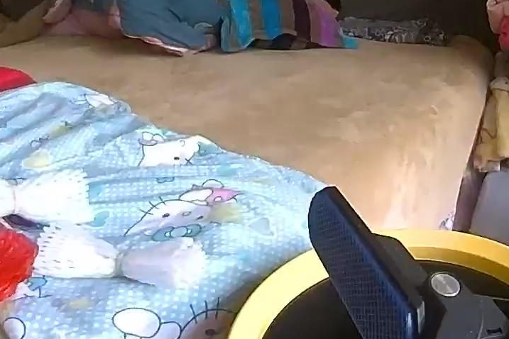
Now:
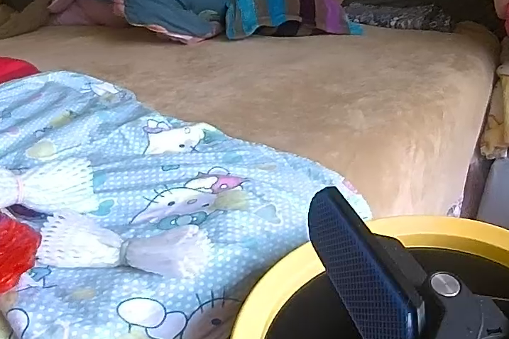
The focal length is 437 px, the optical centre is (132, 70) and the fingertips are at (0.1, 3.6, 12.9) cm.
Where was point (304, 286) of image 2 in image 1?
[299, 295]
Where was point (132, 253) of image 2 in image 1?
[127, 263]
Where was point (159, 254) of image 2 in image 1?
[154, 265]
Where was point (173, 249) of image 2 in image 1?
[168, 260]
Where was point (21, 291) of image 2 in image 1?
[18, 301]
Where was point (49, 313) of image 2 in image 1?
[45, 322]
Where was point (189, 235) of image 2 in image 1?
[183, 247]
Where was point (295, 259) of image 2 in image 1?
[291, 268]
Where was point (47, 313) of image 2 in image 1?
[44, 322]
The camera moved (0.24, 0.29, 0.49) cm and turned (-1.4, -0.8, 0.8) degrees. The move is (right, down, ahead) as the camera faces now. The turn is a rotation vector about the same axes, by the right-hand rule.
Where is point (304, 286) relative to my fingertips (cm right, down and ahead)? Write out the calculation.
Same point in image 1: (299, 295)
Lens distortion: too large to triangulate
Depth ≈ 26.5 cm
Right of the camera ≈ 12.2 cm
Down from the camera ≈ 15.3 cm
Offset = (right, down, depth) − fingertips = (12.2, 15.3, 26.5) − (0.1, 3.6, 12.9) = (12.1, 11.7, 13.6) cm
Between the fingers? no
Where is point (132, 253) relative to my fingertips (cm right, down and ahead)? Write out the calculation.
Same point in image 1: (127, 263)
Lens distortion: too large to triangulate
Depth ≈ 30.8 cm
Right of the camera ≈ 0.0 cm
Down from the camera ≈ 13.8 cm
Offset = (right, down, depth) − fingertips = (0.0, 13.8, 30.8) − (0.1, 3.6, 12.9) = (-0.1, 10.2, 17.9) cm
Between the fingers? no
